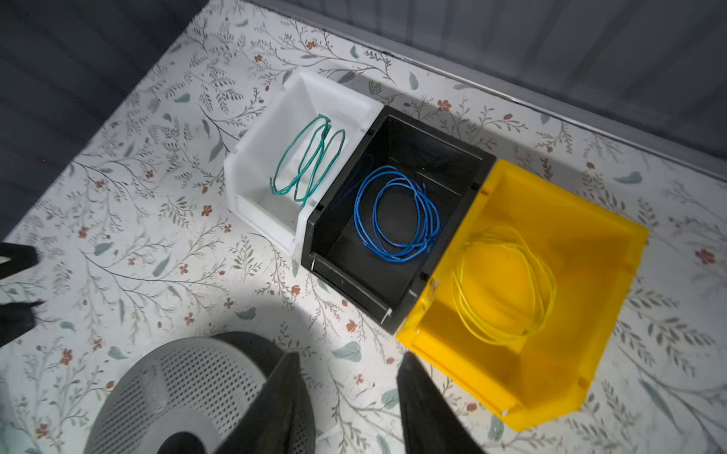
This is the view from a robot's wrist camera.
Q: quick check: the yellow bin near (550, 378) left or right of the tool tip
A: right
Q: Tell me how much farther the gripper must advance to line up with the black bin near (354, 283). Give it in centimeters. Digits only.
A: 14.0
Q: What's the z-distance of the yellow bin near (550, 378) from the camera, in centimeters? Digits only.
A: 20.4
